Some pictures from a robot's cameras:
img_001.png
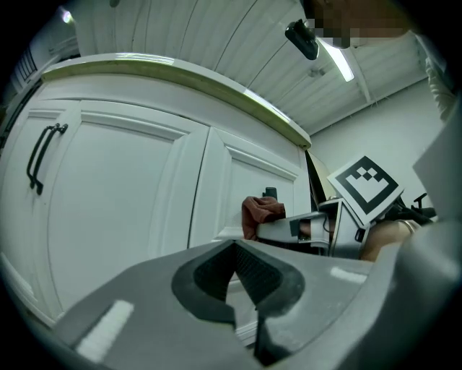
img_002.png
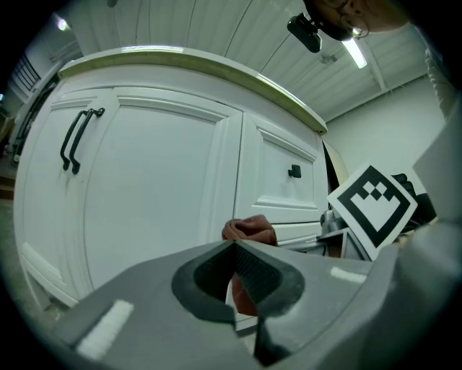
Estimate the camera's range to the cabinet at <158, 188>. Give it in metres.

0.139

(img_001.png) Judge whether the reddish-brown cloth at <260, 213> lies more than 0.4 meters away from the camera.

no

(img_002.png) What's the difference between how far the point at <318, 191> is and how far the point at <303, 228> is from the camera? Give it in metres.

0.048

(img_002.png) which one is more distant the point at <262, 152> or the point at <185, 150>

point at <262, 152>

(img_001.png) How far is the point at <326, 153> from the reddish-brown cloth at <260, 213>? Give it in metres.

2.812

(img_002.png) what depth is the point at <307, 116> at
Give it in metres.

0.276

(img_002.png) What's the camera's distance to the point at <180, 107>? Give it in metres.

0.162

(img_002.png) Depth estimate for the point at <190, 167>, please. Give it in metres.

0.160

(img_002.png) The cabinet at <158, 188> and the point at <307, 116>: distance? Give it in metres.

0.444

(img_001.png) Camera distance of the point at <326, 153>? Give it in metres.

1.904

